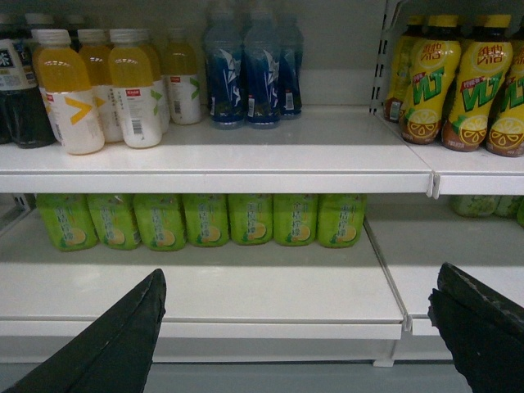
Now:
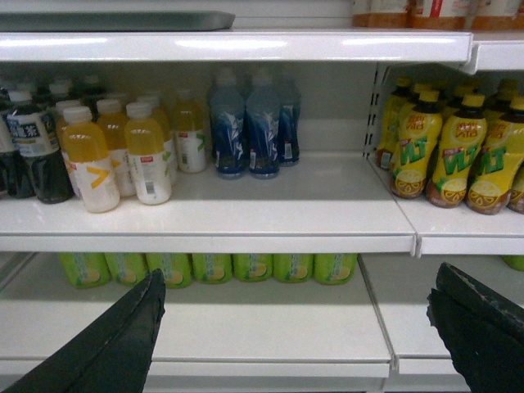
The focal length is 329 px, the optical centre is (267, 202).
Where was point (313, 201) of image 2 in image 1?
[318, 145]
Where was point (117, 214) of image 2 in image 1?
[101, 156]
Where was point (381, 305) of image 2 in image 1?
[390, 267]
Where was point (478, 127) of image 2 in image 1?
[503, 51]
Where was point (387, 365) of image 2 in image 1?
[399, 326]
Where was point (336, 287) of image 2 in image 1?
[342, 250]
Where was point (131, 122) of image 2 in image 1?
[115, 49]
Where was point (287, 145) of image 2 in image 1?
[288, 94]
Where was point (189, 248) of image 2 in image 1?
[179, 187]
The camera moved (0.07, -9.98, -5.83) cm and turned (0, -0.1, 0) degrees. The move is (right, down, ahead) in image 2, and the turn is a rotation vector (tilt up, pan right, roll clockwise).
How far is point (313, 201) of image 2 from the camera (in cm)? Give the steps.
Same point in image 1: (318, 145)
Lens distortion: small
With the camera's turn undone = (318, 145) rotated by (0, 0.1, 0) degrees = (319, 145)
Disparity in y = 145 − 201 = -56 px
Pixels from centre = 145 − 202 = -57 px
Depth = (focal length × move down − pixels from centre × move ahead) ÷ disparity = (329 × (-9.98) − (-57) × (-5.83)) ÷ (-56) = (-3283.42 − 332.31) ÷ (-56) = -3615.73 ÷ (-56) = 64.6 cm
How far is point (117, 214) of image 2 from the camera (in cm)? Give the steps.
Same point in image 1: (101, 156)
Lens distortion: small
With the camera's turn undone = (101, 156) rotated by (0, 0.1, 0) degrees = (102, 156)
Disparity in y = 156 − 214 = -58 px
Pixels from centre = 156 − 202 = -46 px
Depth = (focal length × move down − pixels from centre × move ahead) ÷ disparity = (329 × (-9.98) − (-46) × (-5.83)) ÷ (-58) = (-3283.42 − 268.18) ÷ (-58) = -3551.6 ÷ (-58) = 61.2 cm
